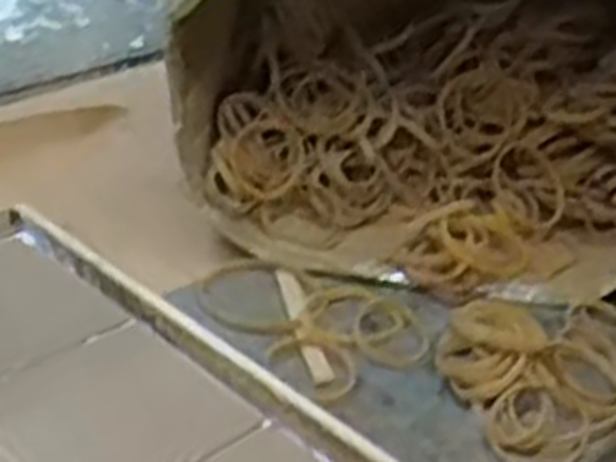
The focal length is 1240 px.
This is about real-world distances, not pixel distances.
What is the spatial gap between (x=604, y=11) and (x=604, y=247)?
0.495ft

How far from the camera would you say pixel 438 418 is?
0.632 m

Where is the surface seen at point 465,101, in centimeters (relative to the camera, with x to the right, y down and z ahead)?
(10.2, -8.4, 79.8)

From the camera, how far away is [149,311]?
0.677m

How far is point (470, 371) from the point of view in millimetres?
647

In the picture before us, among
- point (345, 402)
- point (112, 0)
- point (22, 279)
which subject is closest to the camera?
point (345, 402)

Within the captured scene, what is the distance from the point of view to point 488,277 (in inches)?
28.56

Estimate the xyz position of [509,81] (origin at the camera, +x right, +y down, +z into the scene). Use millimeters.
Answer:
(130, -96, 796)

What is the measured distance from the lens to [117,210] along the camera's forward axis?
796 mm

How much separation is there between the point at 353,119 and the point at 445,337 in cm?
17.7

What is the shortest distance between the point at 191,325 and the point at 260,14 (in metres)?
0.239

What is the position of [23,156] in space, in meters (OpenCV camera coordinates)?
(-0.183, -0.049, 0.813)

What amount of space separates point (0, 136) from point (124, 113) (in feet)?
0.325

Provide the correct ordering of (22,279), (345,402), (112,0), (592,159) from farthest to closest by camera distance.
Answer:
(112,0), (592,159), (22,279), (345,402)

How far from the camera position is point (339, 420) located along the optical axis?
603mm

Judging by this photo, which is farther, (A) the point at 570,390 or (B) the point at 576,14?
(B) the point at 576,14

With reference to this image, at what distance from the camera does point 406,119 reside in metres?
0.778

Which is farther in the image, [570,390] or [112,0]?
[112,0]

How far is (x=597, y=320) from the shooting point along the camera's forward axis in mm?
706

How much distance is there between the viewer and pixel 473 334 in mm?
656

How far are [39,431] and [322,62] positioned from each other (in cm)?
31.7

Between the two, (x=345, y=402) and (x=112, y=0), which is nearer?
(x=345, y=402)

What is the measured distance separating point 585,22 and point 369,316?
252mm
